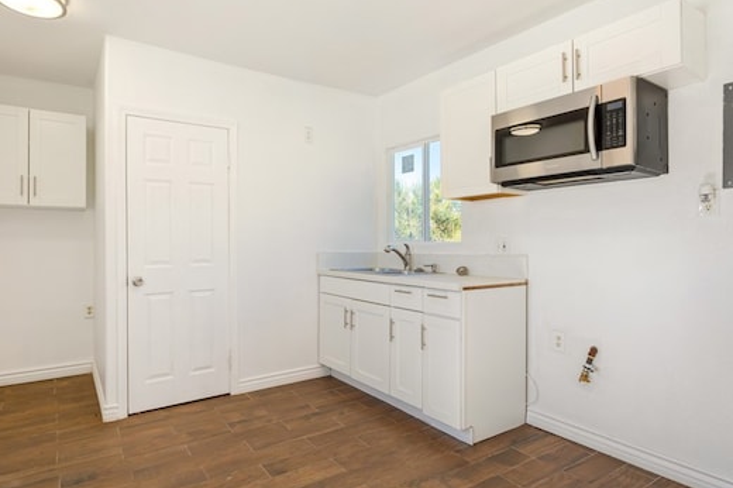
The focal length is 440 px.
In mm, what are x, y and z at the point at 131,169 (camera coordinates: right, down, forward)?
(-1625, -513, 2958)

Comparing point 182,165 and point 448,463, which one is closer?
point 448,463

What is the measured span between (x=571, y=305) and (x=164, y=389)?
9.08 feet

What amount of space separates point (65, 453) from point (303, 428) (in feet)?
4.44

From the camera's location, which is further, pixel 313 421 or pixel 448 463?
pixel 313 421

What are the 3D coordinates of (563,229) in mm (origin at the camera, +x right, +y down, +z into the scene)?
(1184, -92, 2770)

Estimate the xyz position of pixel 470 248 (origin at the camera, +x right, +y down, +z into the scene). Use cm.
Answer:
(76, 3, 333)

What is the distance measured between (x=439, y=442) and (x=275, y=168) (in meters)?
2.36

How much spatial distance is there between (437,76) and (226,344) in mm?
2703

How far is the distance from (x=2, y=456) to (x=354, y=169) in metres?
3.20

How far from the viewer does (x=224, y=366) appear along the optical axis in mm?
3362

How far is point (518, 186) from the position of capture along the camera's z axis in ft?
9.08

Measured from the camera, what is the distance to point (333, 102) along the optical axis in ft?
13.1

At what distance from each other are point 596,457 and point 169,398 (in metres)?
2.73

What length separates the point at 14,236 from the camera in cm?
355

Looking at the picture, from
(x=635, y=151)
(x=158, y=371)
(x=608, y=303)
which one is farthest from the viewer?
(x=158, y=371)

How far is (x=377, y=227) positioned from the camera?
13.9ft

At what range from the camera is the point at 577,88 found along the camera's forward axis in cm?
240

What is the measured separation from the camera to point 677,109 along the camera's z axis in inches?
90.7

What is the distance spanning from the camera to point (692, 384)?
226 cm

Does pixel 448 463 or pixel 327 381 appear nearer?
pixel 448 463

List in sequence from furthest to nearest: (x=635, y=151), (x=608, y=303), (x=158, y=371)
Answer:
(x=158, y=371) > (x=608, y=303) > (x=635, y=151)

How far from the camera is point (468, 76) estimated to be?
10.9 ft
